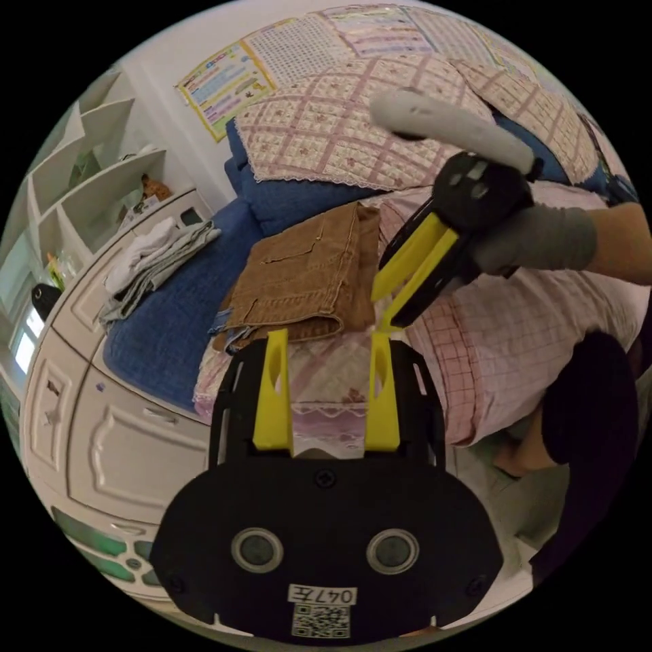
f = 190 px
[INFO] the surface at (426, 193) distance from viewpoint (centimetres): 73.4
[INFO] d(the surface at (284, 161), the surface at (314, 200)) (centimetres): 25.6
[INFO] the surface at (375, 172) distance from lens (centimetres): 74.8
